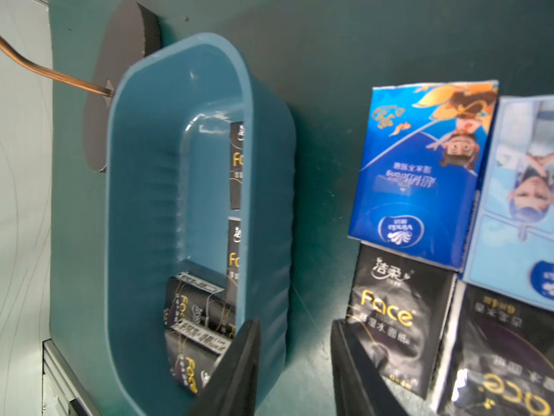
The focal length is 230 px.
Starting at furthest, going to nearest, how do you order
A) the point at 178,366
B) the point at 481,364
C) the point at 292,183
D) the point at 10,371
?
the point at 10,371 > the point at 178,366 > the point at 292,183 > the point at 481,364

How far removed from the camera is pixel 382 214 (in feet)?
0.373

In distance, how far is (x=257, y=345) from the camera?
0.090 metres

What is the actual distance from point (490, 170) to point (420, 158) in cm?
2.6

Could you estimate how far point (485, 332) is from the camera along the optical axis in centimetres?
9.7

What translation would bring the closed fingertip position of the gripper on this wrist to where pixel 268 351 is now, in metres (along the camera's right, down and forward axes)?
(-0.009, 0.035, 0.052)

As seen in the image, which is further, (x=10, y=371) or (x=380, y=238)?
(x=10, y=371)

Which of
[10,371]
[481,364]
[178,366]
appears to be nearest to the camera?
[481,364]

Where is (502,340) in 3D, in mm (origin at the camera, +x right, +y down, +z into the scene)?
(93, 51, 93)

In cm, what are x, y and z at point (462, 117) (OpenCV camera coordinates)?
(7.9, -3.6, 9.6)

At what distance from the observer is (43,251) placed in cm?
54.1

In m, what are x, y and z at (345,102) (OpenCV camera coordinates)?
(0.045, -0.065, 0.153)

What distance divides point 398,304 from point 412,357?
24 mm

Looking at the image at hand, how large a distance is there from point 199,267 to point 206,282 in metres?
0.021

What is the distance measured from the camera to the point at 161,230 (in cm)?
23.5

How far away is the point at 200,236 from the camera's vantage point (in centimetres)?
23.6

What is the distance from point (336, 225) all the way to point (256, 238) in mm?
60

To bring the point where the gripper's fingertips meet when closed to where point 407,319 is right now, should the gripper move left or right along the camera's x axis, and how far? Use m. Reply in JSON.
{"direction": "right", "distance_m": 0.061}

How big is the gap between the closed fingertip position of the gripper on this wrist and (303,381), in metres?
0.104

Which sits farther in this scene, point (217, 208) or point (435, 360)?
point (217, 208)

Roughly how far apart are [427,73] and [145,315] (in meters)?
0.286

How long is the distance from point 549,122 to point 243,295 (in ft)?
0.469

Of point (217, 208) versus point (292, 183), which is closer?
point (292, 183)

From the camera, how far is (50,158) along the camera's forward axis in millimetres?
542

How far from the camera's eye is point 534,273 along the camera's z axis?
85 millimetres

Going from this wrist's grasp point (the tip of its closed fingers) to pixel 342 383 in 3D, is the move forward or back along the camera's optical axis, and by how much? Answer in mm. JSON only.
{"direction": "back", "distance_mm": 27}

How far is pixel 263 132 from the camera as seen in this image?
0.120 metres
